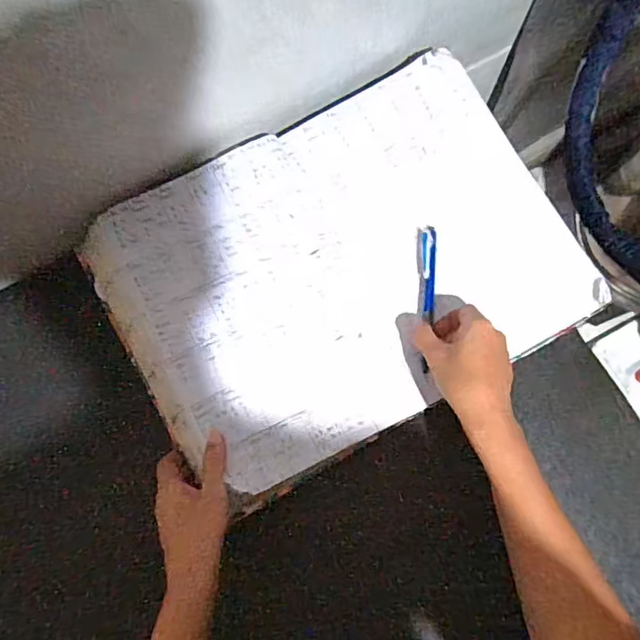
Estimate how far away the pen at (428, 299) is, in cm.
49.0
